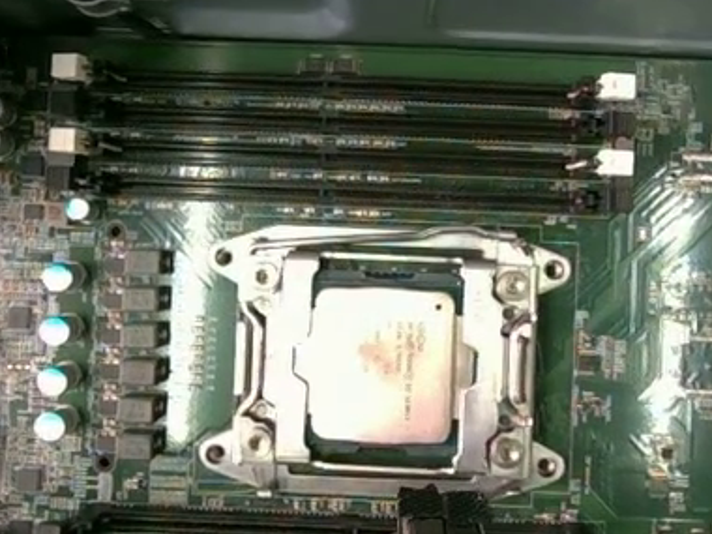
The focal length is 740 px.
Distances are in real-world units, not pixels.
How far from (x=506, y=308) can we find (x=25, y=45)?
159 millimetres

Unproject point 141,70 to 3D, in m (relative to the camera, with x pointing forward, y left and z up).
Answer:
(0.213, 0.061, 0.057)

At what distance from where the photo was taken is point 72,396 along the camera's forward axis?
218 mm

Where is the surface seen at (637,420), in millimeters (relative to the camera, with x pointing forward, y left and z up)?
(209, -81, -44)

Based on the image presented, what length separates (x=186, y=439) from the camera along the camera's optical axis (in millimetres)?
216

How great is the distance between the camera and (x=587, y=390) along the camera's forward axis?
0.210m

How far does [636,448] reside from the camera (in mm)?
209

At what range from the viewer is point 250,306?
0.212 metres

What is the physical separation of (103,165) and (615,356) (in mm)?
155

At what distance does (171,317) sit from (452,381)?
0.082 meters

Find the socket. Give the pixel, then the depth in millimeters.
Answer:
(383, 364), 205 millimeters

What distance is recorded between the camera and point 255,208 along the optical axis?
0.703 feet

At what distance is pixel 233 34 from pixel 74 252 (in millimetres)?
78

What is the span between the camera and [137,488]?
0.218 m

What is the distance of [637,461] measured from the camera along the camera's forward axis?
20.9 centimetres
